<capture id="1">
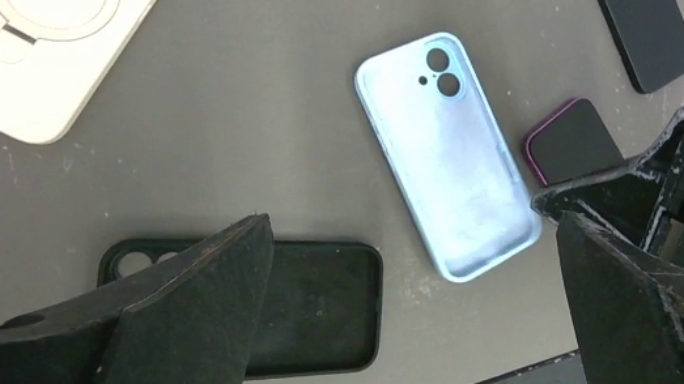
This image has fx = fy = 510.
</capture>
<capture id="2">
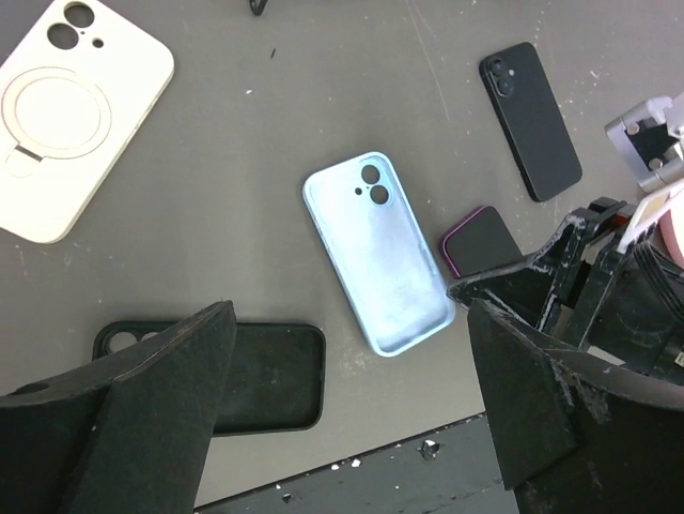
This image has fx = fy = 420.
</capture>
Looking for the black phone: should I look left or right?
right
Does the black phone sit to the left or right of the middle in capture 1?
right
